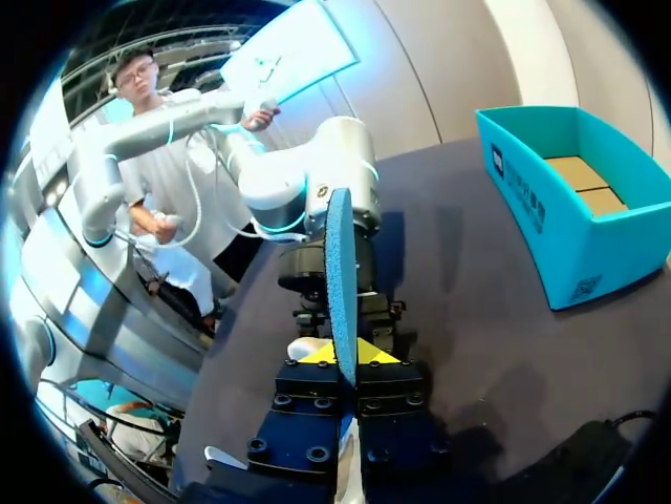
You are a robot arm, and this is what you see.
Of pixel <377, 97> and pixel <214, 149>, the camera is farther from pixel <377, 97>.
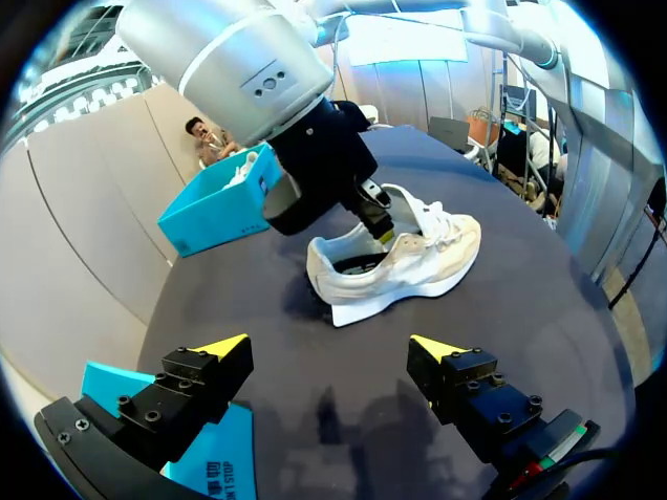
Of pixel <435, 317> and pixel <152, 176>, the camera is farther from pixel <152, 176>.
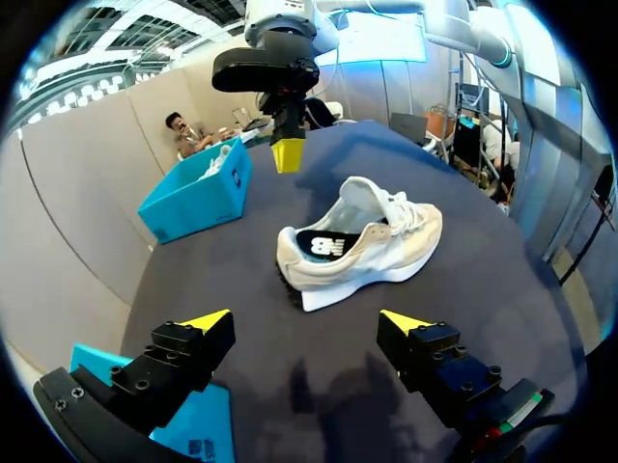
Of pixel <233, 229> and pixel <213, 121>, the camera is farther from pixel <213, 121>.
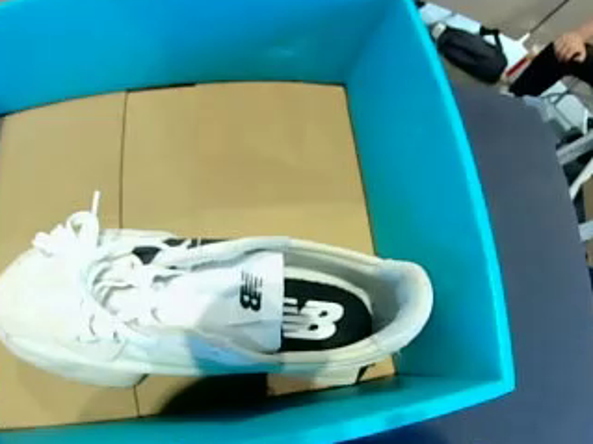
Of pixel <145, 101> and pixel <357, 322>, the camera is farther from pixel <145, 101>.
